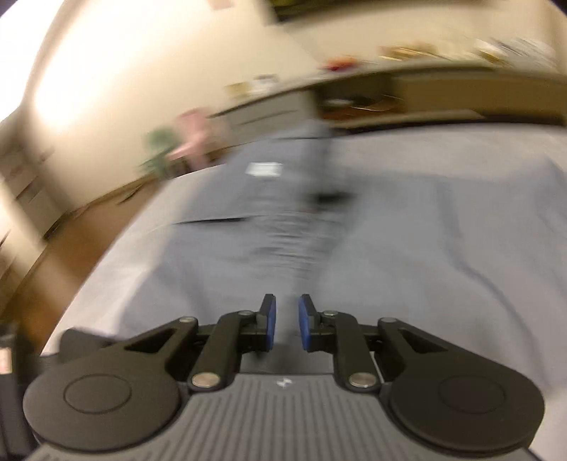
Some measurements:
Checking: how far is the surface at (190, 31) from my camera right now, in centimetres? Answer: 146.6 cm or so.
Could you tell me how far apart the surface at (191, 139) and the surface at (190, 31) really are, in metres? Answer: About 1.000 m.
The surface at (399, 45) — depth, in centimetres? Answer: About 120.4 cm.
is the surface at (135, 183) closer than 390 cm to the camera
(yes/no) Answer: yes
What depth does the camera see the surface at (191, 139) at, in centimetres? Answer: Depth: 215.9 cm.
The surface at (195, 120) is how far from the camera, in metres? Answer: 2.099 m from the camera.
